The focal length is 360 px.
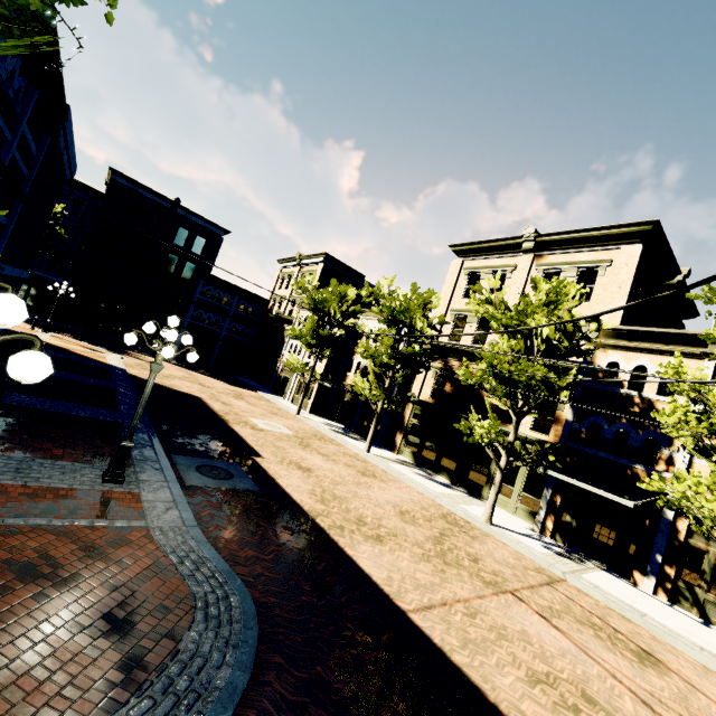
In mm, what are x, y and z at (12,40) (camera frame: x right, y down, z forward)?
(-2760, -2537, 2863)

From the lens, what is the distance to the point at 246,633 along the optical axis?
4.89 meters

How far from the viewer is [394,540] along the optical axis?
9.88 metres

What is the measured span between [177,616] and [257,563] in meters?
1.98

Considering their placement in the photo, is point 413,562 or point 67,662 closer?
point 67,662

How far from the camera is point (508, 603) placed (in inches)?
336

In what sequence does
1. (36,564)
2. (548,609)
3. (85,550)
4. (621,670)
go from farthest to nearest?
(548,609), (621,670), (85,550), (36,564)

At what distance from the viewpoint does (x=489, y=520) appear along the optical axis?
47.4ft

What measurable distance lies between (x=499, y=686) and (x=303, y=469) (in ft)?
30.1

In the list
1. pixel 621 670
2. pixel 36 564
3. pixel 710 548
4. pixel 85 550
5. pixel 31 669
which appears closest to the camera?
pixel 31 669

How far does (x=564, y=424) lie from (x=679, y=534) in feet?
17.1

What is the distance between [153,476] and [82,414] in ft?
14.7

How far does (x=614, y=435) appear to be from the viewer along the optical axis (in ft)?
49.2

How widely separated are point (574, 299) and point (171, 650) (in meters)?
15.7

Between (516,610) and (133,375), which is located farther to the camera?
(133,375)

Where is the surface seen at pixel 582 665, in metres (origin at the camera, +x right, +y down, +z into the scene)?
(4.42, 6.05, 7.05)

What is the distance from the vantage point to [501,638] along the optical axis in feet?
23.0

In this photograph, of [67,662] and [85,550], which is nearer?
[67,662]

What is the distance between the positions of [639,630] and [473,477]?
10154 millimetres

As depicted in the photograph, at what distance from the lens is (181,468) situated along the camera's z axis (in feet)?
32.1

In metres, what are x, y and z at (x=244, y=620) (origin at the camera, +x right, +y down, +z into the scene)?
(-1.62, 3.74, 5.11)

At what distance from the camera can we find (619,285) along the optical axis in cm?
1684

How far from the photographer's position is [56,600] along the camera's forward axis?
4320 mm
